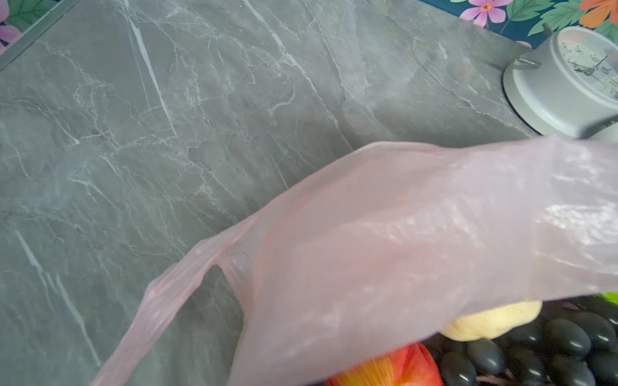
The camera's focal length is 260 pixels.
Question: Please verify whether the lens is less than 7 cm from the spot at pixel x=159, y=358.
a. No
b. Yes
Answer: a.

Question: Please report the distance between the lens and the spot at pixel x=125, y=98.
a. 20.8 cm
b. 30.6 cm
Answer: a.

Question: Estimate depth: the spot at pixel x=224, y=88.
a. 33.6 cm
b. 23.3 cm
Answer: b.

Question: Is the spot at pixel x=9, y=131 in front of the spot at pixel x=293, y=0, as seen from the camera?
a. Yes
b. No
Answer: a.

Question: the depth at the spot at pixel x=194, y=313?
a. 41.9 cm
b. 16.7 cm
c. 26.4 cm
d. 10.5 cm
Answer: b.

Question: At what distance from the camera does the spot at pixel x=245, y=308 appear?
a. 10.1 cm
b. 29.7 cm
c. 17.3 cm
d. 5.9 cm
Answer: c.

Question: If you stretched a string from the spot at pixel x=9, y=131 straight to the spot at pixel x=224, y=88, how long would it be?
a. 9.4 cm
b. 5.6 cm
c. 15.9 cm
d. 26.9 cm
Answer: c.

